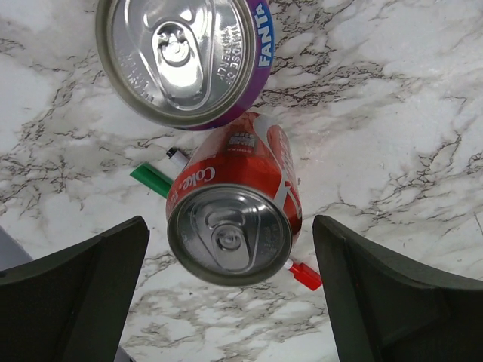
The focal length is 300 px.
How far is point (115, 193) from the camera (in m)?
0.256
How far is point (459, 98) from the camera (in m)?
0.202
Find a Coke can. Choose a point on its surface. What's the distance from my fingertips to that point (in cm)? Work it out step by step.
Where the fingertips would meet: at (229, 221), depth ≈ 14.9 cm
Coke can: at (234, 209), depth ≈ 12.1 cm
Ahead = object depth - fingertip depth = 12.1 - 14.9 = -2.8 cm
Right of the fingertips ≈ 0.3 cm
Down from the fingertips ≈ -0.9 cm
Total distance = √(ahead² + right² + down²) = √((-2.8)² + 0.3² + (-0.9)²) = 3.0 cm
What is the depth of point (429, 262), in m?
0.263
